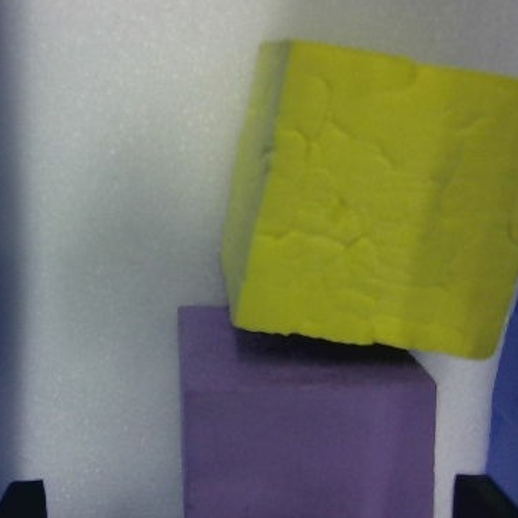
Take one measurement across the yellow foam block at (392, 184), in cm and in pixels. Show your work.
Physical span ≈ 5.9 cm
Edges: (365, 342), (414, 63)
Span in the image = √((414 − 365)² + (342 − 63)²) = 283 px
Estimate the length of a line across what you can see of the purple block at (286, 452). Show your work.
Physical span ≈ 5.7 cm
Edges: (183, 452), (432, 452)
Span in the image = 432 − 183 = 249 px
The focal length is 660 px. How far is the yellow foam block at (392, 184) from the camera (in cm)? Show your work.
Distance from the camera = focal length × physical span ÷ span in the image = 660 × 5.9 ÷ 283 = 13.8 cm
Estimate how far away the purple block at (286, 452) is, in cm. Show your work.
Distance from the camera = focal length × physical span ÷ span in the image = 660 × 5.7 ÷ 249 = 15.1 cm
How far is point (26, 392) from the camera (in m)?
0.212
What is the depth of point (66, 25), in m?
0.184
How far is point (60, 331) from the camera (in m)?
0.207
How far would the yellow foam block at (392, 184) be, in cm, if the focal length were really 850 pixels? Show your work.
Distance from the camera = focal length × physical span ÷ span in the image = 850 × 5.9 ÷ 283 = 17.7 cm
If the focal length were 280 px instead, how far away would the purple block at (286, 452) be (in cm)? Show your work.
Distance from the camera = focal length × physical span ÷ span in the image = 280 × 5.7 ÷ 249 = 6.4 cm
